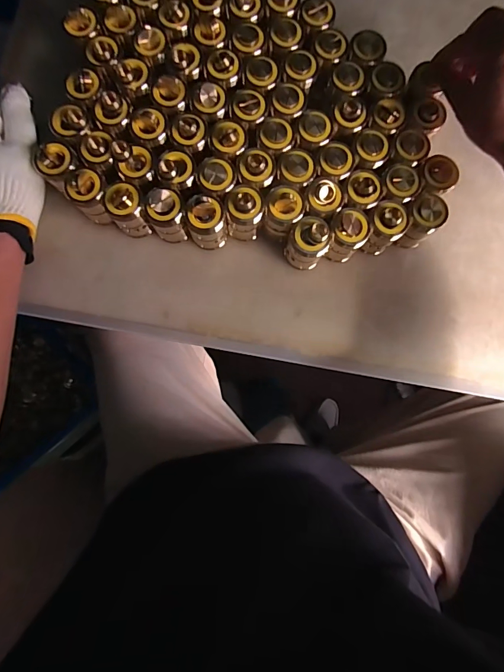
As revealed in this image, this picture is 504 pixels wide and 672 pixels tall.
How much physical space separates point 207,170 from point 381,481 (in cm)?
46.3

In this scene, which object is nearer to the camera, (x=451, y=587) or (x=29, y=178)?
(x=29, y=178)

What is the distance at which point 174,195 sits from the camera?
1.174ft

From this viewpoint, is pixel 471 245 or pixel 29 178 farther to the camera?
pixel 471 245

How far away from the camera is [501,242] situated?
432 millimetres

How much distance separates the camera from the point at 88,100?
370 mm

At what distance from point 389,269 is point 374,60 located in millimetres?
218

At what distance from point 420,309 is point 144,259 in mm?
306

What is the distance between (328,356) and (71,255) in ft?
0.97

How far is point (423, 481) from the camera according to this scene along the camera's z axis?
54.6 centimetres

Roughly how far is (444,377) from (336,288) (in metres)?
0.15

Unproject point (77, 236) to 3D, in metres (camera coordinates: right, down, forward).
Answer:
(-0.187, -0.108, 0.413)

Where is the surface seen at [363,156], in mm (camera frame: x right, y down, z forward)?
(112, -179, 371)

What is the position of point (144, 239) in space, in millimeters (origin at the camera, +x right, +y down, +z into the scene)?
(-118, -107, 420)

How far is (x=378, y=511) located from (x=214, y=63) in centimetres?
54.0

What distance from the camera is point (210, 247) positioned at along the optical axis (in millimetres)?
414

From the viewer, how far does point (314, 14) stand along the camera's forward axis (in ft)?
1.22

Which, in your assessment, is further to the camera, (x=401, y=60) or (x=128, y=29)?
(x=401, y=60)

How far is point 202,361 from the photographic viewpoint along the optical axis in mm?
657

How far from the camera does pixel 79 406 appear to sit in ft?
2.70

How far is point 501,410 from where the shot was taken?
54.0 centimetres

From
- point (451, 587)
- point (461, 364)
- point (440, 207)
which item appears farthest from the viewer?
point (451, 587)

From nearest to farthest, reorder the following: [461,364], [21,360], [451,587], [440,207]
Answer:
[440,207]
[461,364]
[451,587]
[21,360]
